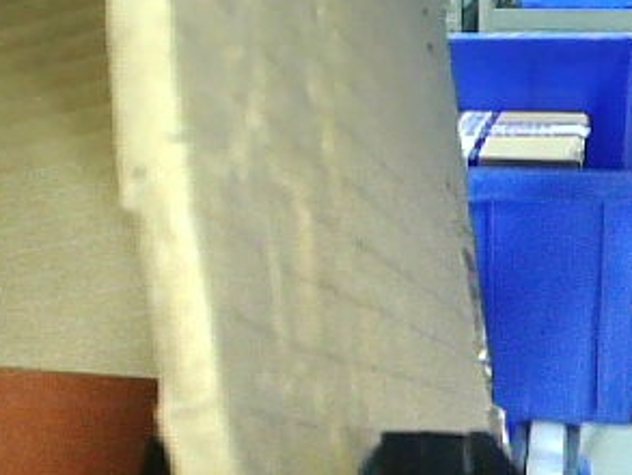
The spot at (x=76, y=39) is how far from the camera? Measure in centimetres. 32.8
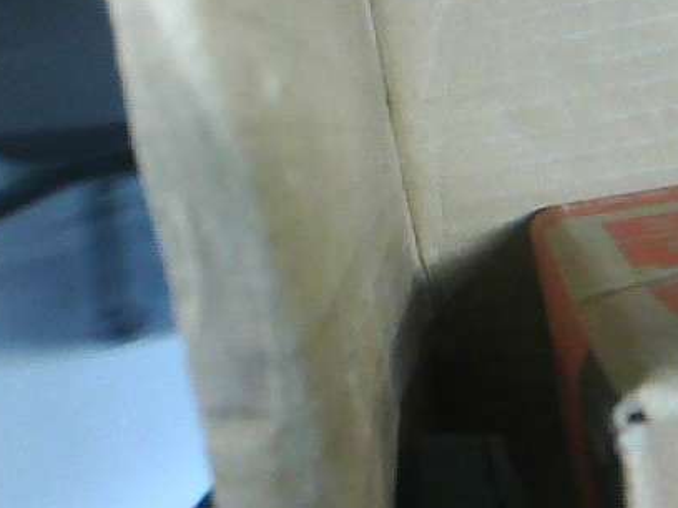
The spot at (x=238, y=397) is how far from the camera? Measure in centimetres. 6.5
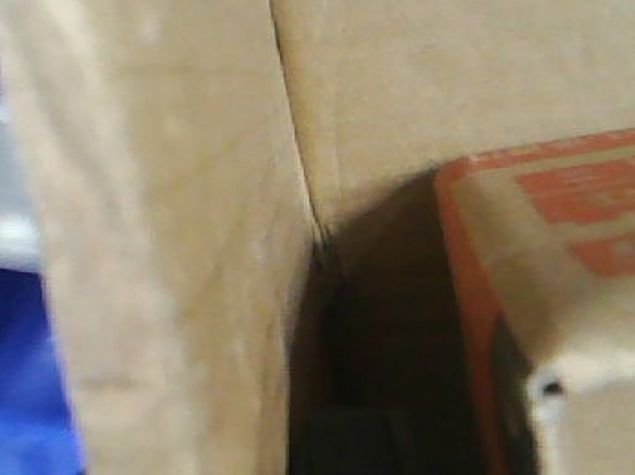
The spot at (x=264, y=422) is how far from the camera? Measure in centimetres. 8.2
